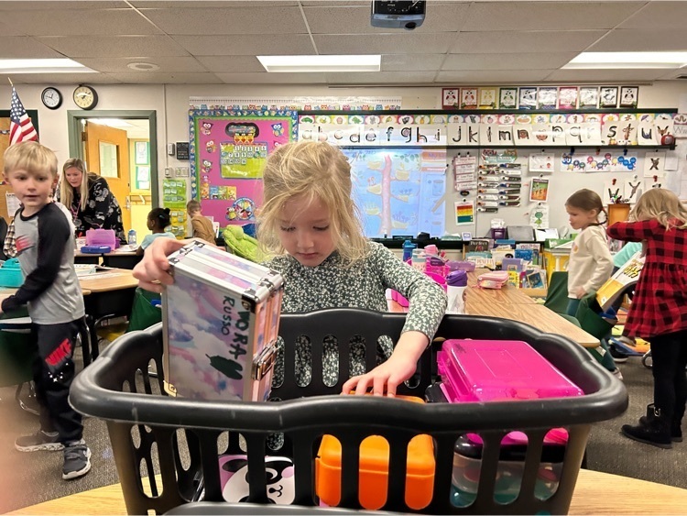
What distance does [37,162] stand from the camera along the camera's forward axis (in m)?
1.95

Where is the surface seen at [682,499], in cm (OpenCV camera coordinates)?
(43, 31, 63)

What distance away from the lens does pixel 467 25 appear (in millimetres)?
3410

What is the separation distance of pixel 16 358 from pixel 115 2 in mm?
2215

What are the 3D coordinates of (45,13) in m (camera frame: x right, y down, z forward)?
(-1.97, -1.62, 3.28)

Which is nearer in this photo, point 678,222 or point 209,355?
point 209,355

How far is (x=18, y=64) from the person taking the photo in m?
4.75

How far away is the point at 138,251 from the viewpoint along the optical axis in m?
4.12

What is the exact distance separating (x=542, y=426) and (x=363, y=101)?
205 inches

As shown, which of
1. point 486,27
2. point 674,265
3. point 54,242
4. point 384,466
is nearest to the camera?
point 384,466

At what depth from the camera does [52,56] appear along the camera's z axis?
14.2 ft

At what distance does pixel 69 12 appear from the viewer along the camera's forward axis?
10.7 ft

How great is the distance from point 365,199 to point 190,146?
78.4 inches

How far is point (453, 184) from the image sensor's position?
530 centimetres

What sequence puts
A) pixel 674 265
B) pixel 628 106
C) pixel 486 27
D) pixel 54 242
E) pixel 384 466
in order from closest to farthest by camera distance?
1. pixel 384 466
2. pixel 54 242
3. pixel 674 265
4. pixel 486 27
5. pixel 628 106

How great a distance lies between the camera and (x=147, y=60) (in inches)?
173

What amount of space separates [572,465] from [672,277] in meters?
2.38

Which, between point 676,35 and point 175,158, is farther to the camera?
point 175,158

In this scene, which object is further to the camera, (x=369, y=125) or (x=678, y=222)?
(x=369, y=125)

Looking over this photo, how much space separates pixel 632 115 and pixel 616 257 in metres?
2.18

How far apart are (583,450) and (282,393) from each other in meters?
0.49

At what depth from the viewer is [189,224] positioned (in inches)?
213

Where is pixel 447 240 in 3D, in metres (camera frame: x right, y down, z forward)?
(1.11, -0.19, 5.30)
